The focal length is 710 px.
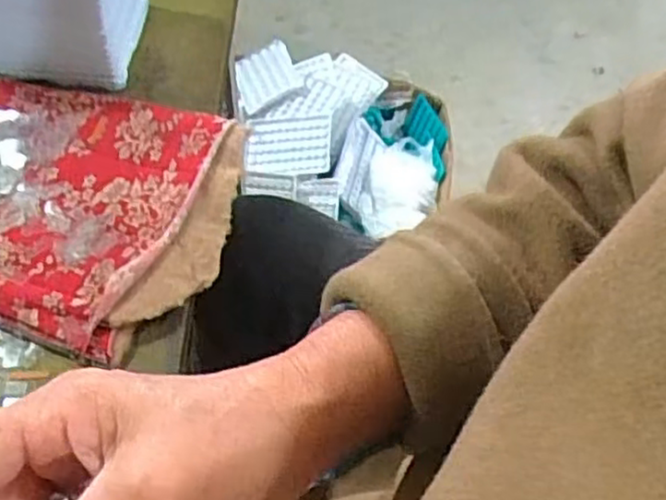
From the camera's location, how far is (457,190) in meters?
1.363

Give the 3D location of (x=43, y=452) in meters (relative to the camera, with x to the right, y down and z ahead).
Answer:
(-0.092, 0.065, 0.227)

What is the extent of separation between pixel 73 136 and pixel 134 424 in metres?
0.281

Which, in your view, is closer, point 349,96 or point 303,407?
point 303,407

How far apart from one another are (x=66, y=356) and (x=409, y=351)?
0.215 meters

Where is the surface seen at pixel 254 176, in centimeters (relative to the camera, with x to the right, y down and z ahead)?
(-10.5, -9.7, 94.3)

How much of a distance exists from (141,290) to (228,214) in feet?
0.229

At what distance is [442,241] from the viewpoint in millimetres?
284

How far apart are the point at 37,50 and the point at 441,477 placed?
393mm

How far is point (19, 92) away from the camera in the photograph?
465 mm

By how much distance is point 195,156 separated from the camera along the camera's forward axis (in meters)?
0.443

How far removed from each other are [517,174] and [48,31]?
323mm

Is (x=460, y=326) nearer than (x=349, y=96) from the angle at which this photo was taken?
Yes

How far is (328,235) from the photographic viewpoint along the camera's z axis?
529 mm

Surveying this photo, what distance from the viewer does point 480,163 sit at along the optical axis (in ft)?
4.520

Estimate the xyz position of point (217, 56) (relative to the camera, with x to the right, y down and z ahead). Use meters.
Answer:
(-0.084, -0.140, 0.516)

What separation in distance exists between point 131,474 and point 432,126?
0.869 meters

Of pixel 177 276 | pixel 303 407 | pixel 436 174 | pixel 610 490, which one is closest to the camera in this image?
pixel 610 490

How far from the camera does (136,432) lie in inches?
8.79

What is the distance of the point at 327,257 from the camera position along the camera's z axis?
52.9cm

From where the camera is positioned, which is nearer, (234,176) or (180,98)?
(234,176)

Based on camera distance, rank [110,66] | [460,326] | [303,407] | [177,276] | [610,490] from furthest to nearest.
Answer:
[110,66], [177,276], [460,326], [303,407], [610,490]

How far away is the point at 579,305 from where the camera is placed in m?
0.212
